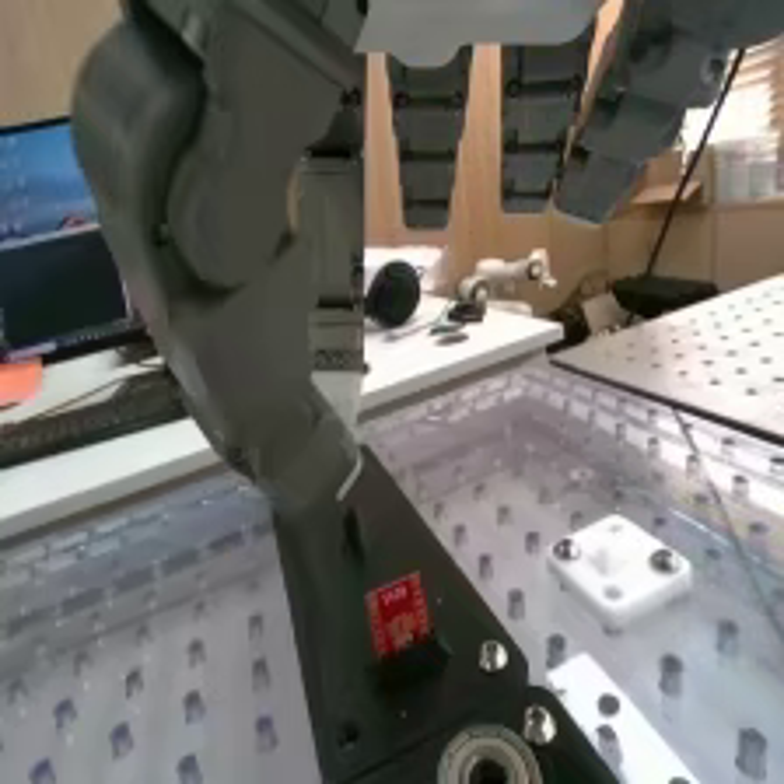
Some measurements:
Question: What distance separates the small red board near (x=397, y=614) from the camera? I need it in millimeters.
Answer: The small red board near (x=397, y=614) sits about 163 millimeters away.

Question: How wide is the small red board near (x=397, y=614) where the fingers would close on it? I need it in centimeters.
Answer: 1.9 centimeters, roughly.

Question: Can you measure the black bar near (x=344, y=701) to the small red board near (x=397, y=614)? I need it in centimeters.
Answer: They're about 2.7 centimeters apart.

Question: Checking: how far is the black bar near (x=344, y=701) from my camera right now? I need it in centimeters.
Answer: Close to 15.6 centimeters.

